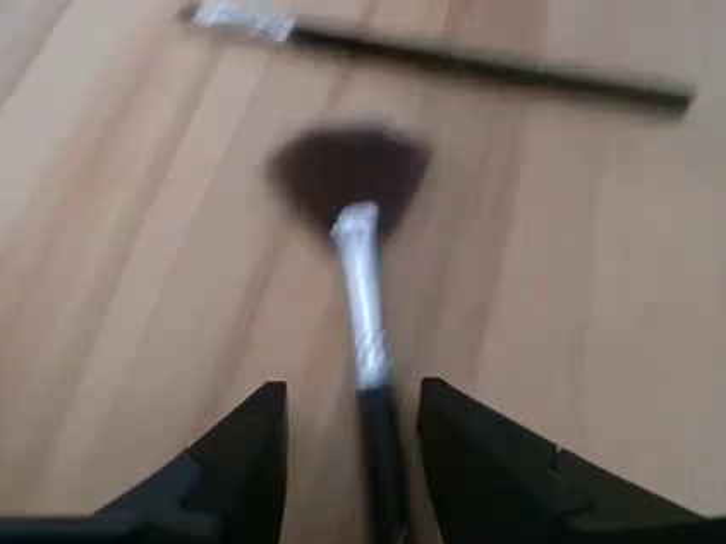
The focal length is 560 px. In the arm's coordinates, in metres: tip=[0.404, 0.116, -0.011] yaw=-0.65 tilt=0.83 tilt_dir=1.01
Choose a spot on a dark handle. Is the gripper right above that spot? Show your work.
Dark handle: at (508, 69)
Going straight down, the gripper lands at: (356, 410)
Error right in the image ~ 0.039 m
Error up in the image ~ 0.075 m
Image right, in the arm's axes = (cos(yaw), sin(yaw)) = (cos(-0.65), sin(-0.65)) = (0.796, -0.605)
Image up, in the arm's axes = (-sin(yaw), cos(yaw)) = (0.605, 0.796)
Move = error right * image right + error up * image up = 0.039 * (0.796, -0.605) + 0.075 * (0.605, 0.796) = (0.076, 0.036) m
Goal = tip + move = (0.404, 0.116) + (0.076, 0.036) = (0.480, 0.152) m
Distance to move = sqrt(0.076**2 + 0.036**2) = 0.084 m
Lined up (within 0.02 m)? 0.084 >= 0.02, so no
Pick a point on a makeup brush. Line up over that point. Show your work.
Makeup brush: at (347, 170)
Going straight down, the gripper lands at: (356, 410)
Error right in the image ~ 0.001 m
Error up in the image ~ 0.048 m
Image right, in the arm's axes = (cos(yaw), sin(yaw)) = (cos(-0.65), sin(-0.65)) = (0.796, -0.605)
Image up, in the arm's axes = (-sin(yaw), cos(yaw)) = (0.605, 0.796)
Move = error right * image right + error up * image up = 0.001 * (0.796, -0.605) + 0.048 * (0.605, 0.796) = (0.030, 0.038) m
Goal = tip + move = (0.404, 0.116) + (0.030, 0.038) = (0.434, 0.154) m
Distance to move = sqrt(0.030**2 + 0.038**2) = 0.048 m
Already lined up (within 0.02 m)? 0.048 >= 0.02, so no
